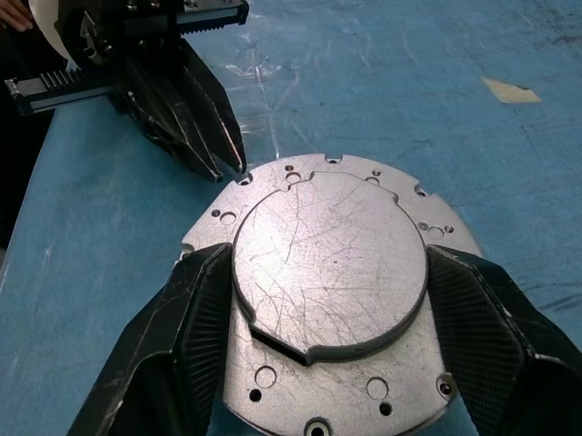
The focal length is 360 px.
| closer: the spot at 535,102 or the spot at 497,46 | the spot at 535,102 |
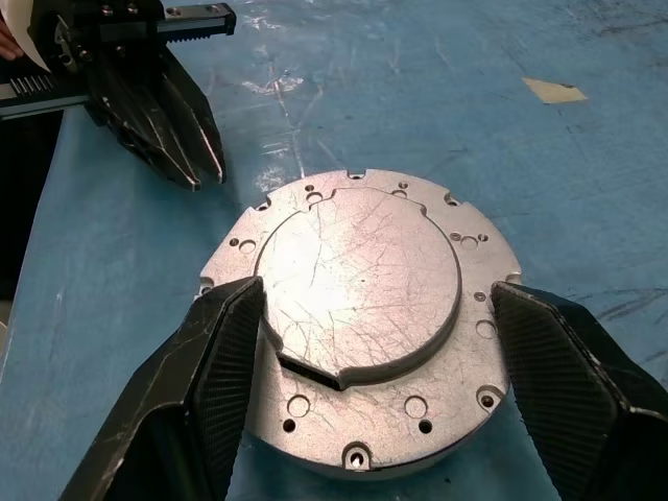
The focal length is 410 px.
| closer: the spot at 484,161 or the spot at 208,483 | the spot at 208,483 |
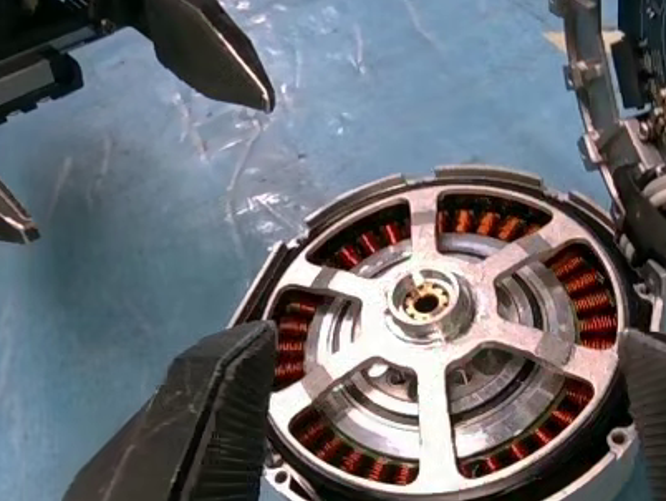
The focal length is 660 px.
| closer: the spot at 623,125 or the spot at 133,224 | the spot at 623,125 |
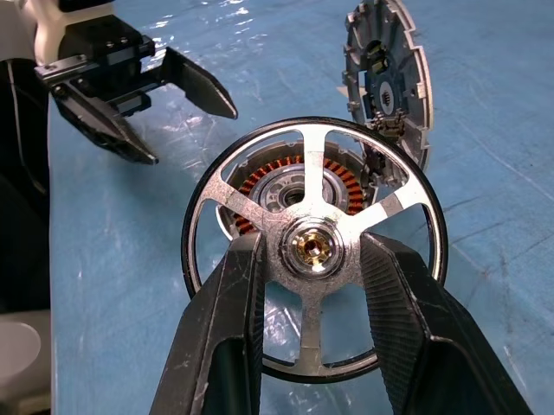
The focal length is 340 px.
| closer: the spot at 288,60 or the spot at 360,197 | the spot at 360,197 |
